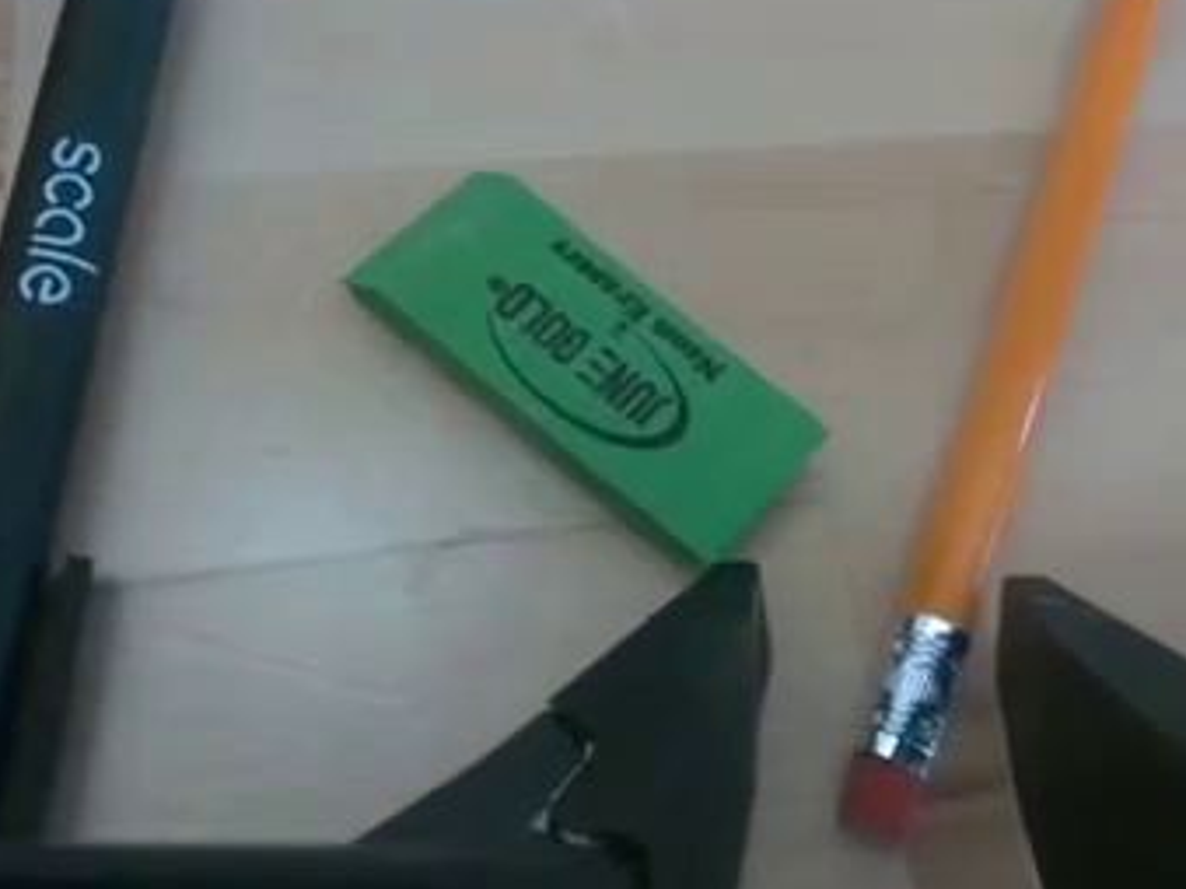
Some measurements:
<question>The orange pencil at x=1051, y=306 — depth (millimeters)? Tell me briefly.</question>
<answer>About 115 mm.</answer>
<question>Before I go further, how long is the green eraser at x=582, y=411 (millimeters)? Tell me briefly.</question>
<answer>41 mm, roughly.</answer>
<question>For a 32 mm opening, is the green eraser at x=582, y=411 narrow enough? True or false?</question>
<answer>true</answer>
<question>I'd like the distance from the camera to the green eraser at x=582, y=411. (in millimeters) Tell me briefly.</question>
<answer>Looks like 100 mm.</answer>
